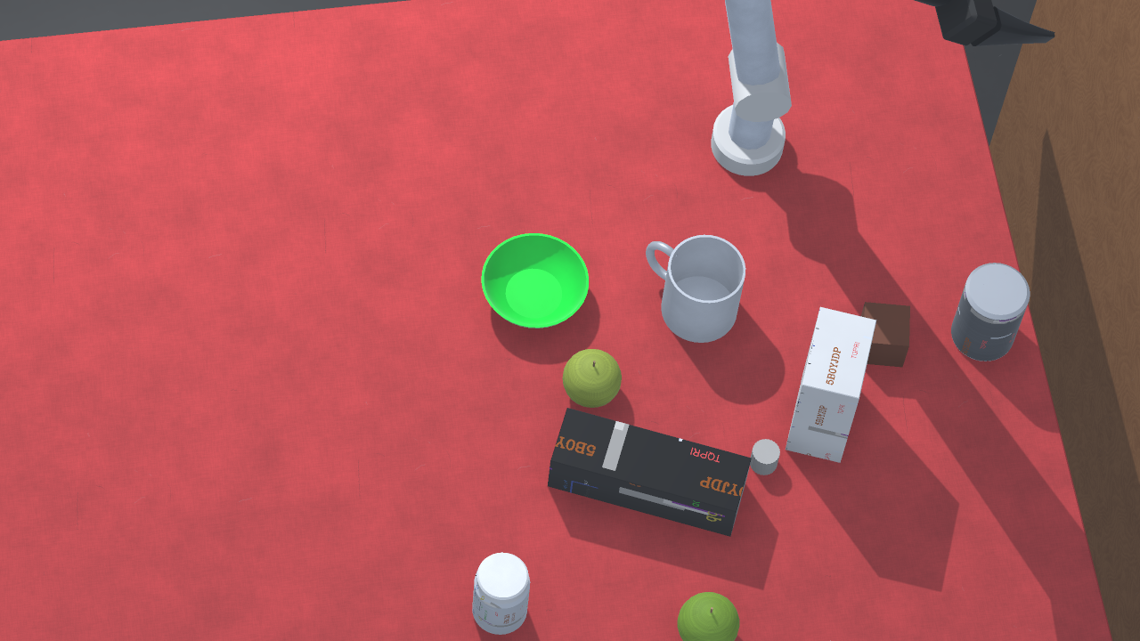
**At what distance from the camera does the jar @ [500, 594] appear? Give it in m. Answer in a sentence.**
In this image, the depth of the jar @ [500, 594] is roughly 3.57 metres.

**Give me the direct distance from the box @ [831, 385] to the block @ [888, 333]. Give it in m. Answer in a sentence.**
The segment joining the box @ [831, 385] and the block @ [888, 333] has a length of 0.19 metres.

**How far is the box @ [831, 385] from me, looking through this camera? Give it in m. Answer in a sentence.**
The distance from the camera to the box @ [831, 385] is 3.64 metres.

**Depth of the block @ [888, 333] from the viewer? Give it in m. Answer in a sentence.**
The block @ [888, 333] has a depth from the camera of 3.80 metres.

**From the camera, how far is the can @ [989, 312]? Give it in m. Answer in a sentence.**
The distance from the camera to the can @ [989, 312] is 3.75 metres.

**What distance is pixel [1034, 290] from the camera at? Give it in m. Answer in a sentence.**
From the viewpoint of this photo, pixel [1034, 290] is 4.46 metres away.

